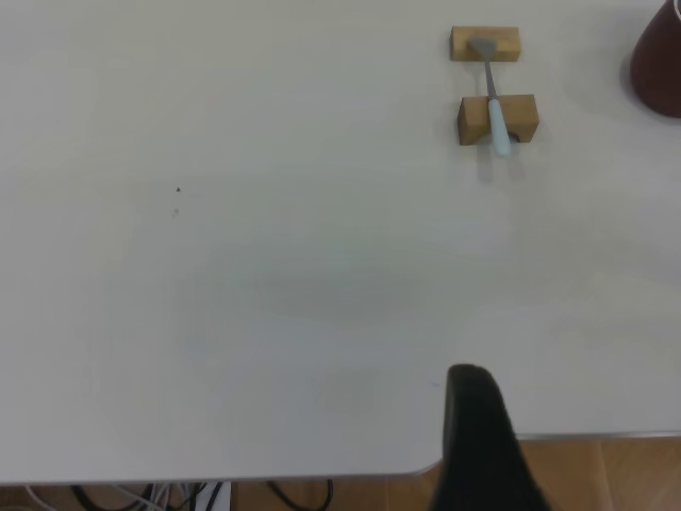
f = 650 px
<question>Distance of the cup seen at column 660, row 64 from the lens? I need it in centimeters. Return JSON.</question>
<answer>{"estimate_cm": 54.4}</answer>
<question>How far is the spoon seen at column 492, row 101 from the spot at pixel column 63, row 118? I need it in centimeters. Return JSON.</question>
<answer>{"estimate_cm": 37.1}</answer>
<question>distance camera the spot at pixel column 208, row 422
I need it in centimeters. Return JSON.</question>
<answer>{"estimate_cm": 46.2}</answer>
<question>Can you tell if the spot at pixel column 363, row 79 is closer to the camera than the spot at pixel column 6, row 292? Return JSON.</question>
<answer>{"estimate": false}</answer>
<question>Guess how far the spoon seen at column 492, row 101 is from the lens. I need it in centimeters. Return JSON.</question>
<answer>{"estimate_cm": 53.7}</answer>
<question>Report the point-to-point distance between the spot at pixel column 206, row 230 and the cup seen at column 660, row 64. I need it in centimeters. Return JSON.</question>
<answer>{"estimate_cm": 39.7}</answer>
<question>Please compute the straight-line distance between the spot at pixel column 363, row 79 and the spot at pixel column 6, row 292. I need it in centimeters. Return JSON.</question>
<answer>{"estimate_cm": 34.8}</answer>
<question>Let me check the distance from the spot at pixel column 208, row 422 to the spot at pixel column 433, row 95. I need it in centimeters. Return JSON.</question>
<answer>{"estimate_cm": 34.1}</answer>
